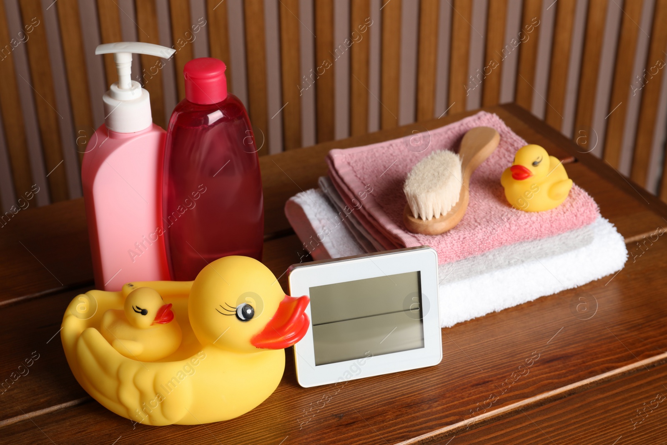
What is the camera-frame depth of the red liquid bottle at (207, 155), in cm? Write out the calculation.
Edges: (204, 57), (214, 260)
Actual size parallel to the image plane: about 19.3 cm
Size in pixels = sqrt((214 - 204)^2 + (260 - 57)^2) = 203 px
Focal length: about 620 px
Depth = focal length * actual size / size in pixels = 620 * 19.3 / 203 = 58.9 cm
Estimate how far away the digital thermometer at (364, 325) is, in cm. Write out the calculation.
Edges: (293, 348), (440, 327)
Actual size parallel to the image plane: about 13.5 cm
Size in pixels = sqrt((440 - 293)^2 + (348 - 327)^2) = 148 px
Depth = focal length * actual size / size in pixels = 620 * 13.5 / 148 = 56.6 cm
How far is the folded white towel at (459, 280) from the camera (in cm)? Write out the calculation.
Edges: (290, 224), (627, 256)
Actual size parallel to the image plane: about 36.1 cm
Size in pixels = sqrt((627 - 290)^2 + (256 - 224)^2) = 339 px
Depth = focal length * actual size / size in pixels = 620 * 36.1 / 339 = 66.0 cm
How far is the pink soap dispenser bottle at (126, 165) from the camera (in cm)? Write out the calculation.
Edges: (123, 41), (119, 290)
Actual size parallel to the image plane: about 23.0 cm
Size in pixels = sqrt((123 - 119)^2 + (290 - 41)^2) = 249 px
Depth = focal length * actual size / size in pixels = 620 * 23.0 / 249 = 57.3 cm
